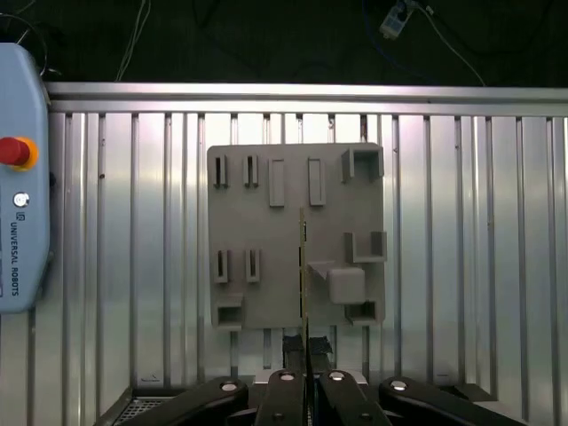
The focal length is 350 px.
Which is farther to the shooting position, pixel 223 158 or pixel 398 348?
pixel 398 348

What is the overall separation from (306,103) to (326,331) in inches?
10.95

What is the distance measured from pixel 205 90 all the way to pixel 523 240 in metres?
0.434

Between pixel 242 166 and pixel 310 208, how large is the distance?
0.308 feet

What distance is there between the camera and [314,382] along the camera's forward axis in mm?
117

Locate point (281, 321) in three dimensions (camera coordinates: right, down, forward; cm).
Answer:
(-0.2, 12.3, 41.4)

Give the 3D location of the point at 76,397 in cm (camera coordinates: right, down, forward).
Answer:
(-24.4, 21.2, 40.9)

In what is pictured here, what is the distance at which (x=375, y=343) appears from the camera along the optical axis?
1.388 feet

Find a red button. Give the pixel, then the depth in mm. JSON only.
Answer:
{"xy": [13, 151], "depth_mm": 357}

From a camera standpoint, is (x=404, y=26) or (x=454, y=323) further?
(x=404, y=26)

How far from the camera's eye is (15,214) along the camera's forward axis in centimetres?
37.4

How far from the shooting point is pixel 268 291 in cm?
41.4

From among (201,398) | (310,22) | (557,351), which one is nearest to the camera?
(201,398)

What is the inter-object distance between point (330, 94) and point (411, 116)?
0.104m

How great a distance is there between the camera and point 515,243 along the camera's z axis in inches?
17.04

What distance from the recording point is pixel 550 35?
133.5 centimetres

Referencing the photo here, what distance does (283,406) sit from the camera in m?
0.092

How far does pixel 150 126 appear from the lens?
42.3cm
